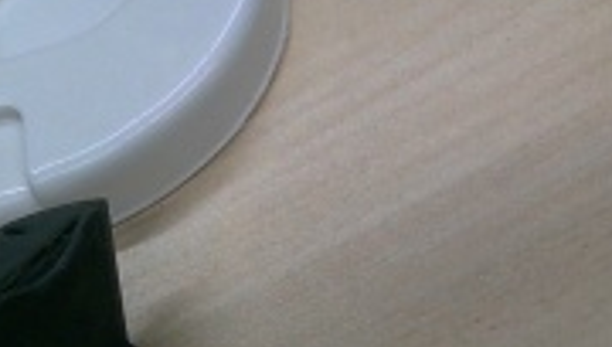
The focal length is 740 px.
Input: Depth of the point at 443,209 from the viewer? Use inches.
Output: 4.2 inches
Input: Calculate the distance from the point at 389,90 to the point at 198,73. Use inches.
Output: 1.2 inches
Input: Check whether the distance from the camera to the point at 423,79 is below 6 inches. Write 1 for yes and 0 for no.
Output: 1
